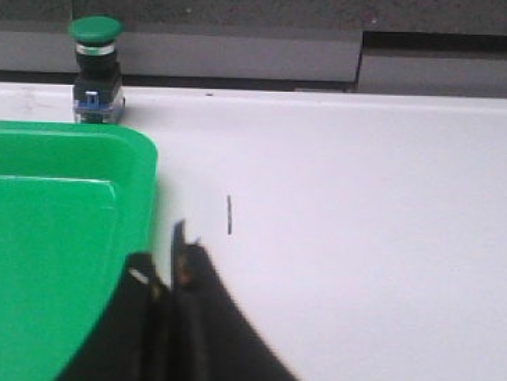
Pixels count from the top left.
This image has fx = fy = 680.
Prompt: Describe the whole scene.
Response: A white surface fills most of the view, with part of a green tray on the left and a black device with a round green top behind it. A small, thin dark object or mark lies near the middle of the surface. Blurry dark gripper fingers reach in from the bottom.

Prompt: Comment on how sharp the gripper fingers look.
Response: Blurry and out of focus

Prompt: Is the green button at (95, 67) beyond where the jaws end up after a 47cm advance along their pointing direction? Answer yes or no.
Response: no

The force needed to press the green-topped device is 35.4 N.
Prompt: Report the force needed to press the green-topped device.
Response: 35.4 N

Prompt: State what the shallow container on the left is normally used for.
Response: It is normally used for holding or carrying small items.

